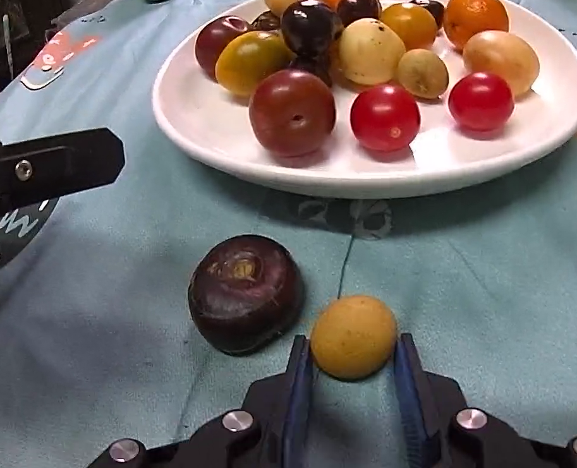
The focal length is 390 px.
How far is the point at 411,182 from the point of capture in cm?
12.5

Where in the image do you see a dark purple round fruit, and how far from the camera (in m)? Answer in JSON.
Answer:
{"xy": [245, 292], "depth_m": 0.129}

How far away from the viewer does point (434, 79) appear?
0.596ft

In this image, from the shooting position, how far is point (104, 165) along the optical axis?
0.11 metres

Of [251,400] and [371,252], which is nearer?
[251,400]

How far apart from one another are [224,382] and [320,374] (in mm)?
34

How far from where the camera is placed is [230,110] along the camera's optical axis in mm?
222

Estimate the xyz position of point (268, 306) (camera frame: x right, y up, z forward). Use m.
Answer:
(-0.007, -0.024, 0.126)

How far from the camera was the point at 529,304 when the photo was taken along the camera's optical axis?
12.1cm

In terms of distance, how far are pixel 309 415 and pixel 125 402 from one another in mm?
70

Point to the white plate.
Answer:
[209, 146]

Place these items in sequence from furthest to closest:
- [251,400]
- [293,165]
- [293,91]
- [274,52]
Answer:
[274,52], [293,165], [293,91], [251,400]

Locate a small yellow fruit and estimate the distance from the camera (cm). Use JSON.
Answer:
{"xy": [354, 336], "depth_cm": 11.2}

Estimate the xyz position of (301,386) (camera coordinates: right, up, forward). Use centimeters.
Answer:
(0.3, -4.2, 10.2)

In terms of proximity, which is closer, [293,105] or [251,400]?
[251,400]

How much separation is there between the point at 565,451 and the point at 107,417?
0.15 meters

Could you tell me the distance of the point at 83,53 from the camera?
1.291ft

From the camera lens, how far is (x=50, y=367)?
143mm

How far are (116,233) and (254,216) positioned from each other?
0.07 m

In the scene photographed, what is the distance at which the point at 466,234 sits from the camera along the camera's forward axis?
0.479 feet
